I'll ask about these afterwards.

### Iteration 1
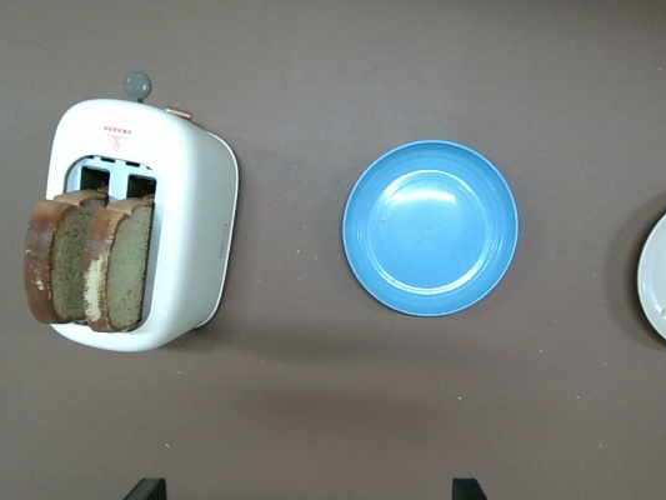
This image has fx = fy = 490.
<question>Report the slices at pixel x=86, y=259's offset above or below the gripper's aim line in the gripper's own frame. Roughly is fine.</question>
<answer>Up: 79 mm.</answer>
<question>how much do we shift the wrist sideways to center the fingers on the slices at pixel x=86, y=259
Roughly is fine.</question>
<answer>Left: 176 mm.</answer>

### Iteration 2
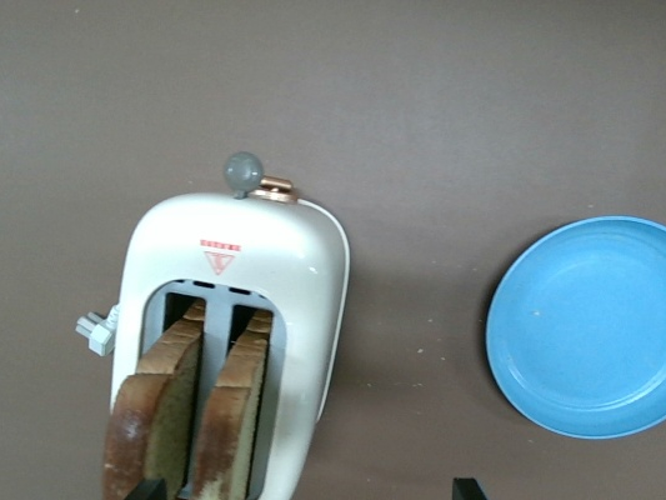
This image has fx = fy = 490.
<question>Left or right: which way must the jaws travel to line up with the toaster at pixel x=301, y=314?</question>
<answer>Left.</answer>

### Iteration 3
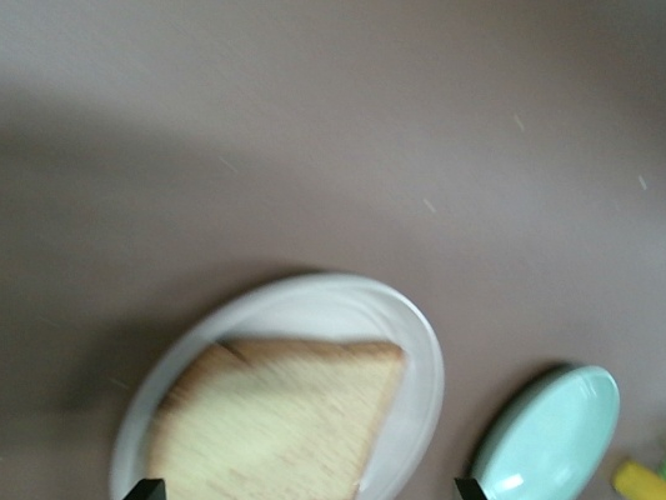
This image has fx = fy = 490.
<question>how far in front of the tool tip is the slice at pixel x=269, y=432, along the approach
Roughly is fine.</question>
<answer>104 mm.</answer>
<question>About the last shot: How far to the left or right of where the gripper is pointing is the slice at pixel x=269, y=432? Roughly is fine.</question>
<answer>Left: 30 mm.</answer>
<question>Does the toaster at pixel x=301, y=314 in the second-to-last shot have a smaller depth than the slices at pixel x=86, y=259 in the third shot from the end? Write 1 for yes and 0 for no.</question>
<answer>1</answer>
